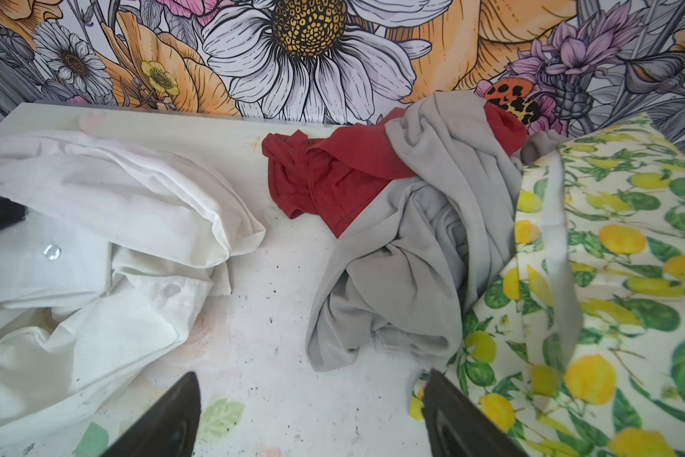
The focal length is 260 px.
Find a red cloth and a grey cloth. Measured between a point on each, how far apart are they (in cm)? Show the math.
Red cloth: at (328, 176), depth: about 34.3 cm
Grey cloth: at (425, 248), depth: about 22.0 cm
Gap across the image: about 10.9 cm
Depth gap = 34.3 - 22.0 = 12.3 cm
Total distance = sqrt(gap across the image^2 + depth gap^2) = sqrt(10.9^2 + 12.3^2) = 16.4 cm
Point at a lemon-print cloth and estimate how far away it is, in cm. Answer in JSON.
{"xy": [601, 400], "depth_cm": 13.2}
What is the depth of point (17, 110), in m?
0.524
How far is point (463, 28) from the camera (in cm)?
31.7
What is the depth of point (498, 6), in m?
0.295
